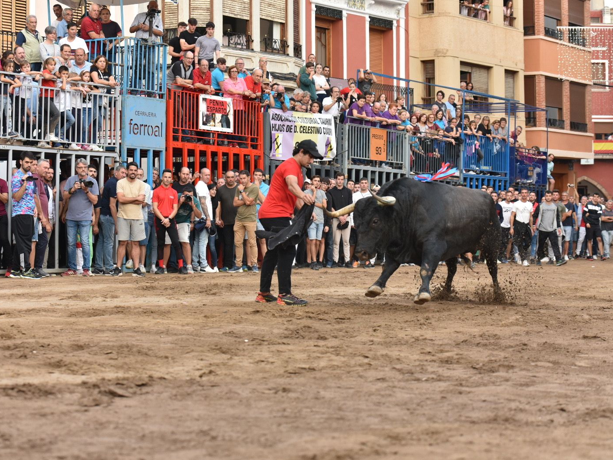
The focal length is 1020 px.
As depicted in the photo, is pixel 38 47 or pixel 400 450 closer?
pixel 400 450

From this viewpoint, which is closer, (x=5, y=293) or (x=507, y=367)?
(x=507, y=367)

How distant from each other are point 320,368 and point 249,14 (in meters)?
24.1

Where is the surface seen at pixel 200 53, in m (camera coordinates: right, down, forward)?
(-2.18, -3.62, 20.80)

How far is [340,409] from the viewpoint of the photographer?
5.92 m

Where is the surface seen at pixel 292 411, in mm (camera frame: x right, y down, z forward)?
(-84, 1044, 5860)

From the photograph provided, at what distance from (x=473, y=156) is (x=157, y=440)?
24342 millimetres

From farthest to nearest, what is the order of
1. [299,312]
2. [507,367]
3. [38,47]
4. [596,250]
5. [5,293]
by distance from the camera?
[596,250] → [38,47] → [5,293] → [299,312] → [507,367]

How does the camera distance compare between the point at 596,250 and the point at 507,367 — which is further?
the point at 596,250

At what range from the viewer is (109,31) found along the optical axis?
1929 cm

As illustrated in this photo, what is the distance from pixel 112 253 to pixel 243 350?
9888 millimetres

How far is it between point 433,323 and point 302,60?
72.3ft

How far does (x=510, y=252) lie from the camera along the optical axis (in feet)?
89.1

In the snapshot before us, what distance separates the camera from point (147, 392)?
6.34 metres

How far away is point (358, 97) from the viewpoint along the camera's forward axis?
2422 cm

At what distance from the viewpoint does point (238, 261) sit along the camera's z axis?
19.2 metres

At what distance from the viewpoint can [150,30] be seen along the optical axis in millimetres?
19704

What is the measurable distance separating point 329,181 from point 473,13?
2080 cm

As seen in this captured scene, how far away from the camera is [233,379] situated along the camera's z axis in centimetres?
688

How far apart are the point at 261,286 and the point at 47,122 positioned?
684 cm

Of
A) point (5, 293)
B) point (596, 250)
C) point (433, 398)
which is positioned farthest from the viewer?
point (596, 250)

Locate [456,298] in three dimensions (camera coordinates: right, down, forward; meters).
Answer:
(2.01, 0.92, 13.63)

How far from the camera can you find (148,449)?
16.0 ft
